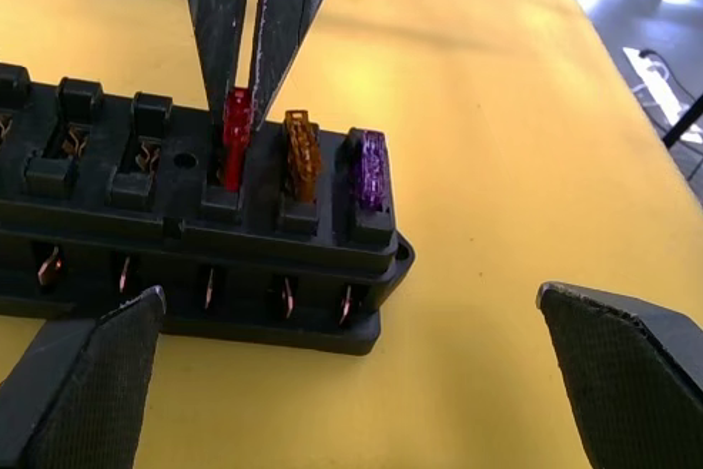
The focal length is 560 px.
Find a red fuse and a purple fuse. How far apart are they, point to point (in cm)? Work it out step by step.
Red fuse: at (235, 131), depth ≈ 10.9 cm
Purple fuse: at (372, 170), depth ≈ 11.5 cm
Offset across the image ≈ 2.8 cm
Depth offset = 11.5 - 10.9 = 0.6 cm
Straight-line distance = sqrt(offset across the image^2 + depth offset^2) = sqrt(2.8^2 + 0.6^2) = 2.9 cm
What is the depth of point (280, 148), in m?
0.123
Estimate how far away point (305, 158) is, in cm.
10.8
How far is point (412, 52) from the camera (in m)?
0.209
